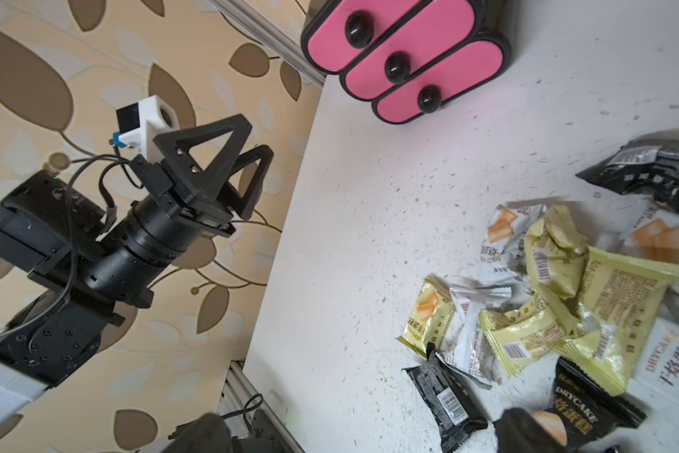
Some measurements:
> Someone sees this photo directly on a screen. Which half, right or left, should they look at to find the yellow packet located at (624,284)?
Right.
> In a 1x2 grid whose cells are indexed by decreasing x, which cell contains the yellow packet located at (624,284), column 0 or column 1?
Column 0.
